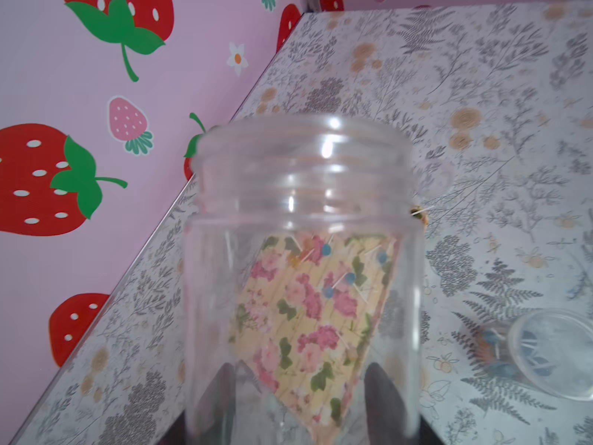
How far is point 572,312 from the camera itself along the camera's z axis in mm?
250

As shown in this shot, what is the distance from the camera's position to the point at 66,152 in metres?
0.407

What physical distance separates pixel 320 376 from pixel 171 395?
0.438m

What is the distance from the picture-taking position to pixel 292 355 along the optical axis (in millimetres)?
65

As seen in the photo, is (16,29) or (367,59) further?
(367,59)

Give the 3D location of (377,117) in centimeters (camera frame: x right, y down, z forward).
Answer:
(14.4, -17.3, 44.4)

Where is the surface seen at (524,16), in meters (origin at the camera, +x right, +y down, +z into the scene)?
(0.378, -0.319, 0.413)

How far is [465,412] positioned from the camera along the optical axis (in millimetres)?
251

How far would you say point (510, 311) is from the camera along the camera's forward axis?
27.0cm

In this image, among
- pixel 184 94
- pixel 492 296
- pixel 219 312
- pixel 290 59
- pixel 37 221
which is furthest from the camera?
pixel 290 59

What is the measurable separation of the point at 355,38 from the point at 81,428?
870 millimetres

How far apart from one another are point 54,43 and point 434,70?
0.590m

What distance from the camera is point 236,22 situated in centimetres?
56.6

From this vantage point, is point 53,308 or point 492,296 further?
point 53,308

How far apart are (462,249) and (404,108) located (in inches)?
9.77

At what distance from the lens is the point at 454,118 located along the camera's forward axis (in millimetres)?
388

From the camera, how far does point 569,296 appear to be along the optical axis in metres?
0.257
